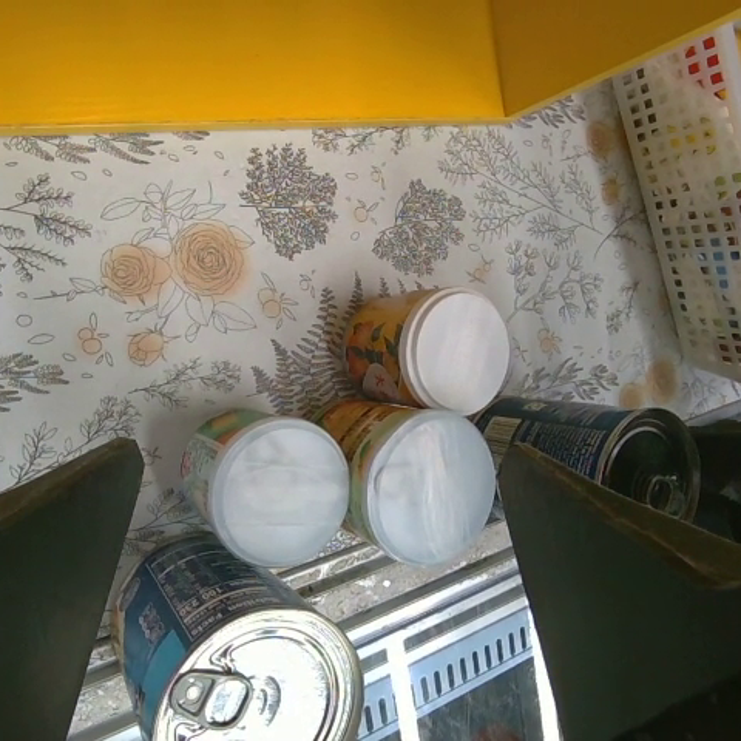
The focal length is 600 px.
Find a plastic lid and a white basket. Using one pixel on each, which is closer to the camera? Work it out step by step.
Plastic lid: pixel (433, 474), depth: about 28.4 cm
White basket: pixel (683, 101), depth: about 39.2 cm
Compare the depths: 28.4 < 39.2
Closer: plastic lid
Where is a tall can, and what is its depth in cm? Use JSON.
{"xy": [226, 656], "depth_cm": 22.0}
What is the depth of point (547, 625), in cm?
11.5
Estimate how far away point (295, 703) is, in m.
0.23
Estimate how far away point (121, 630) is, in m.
0.28
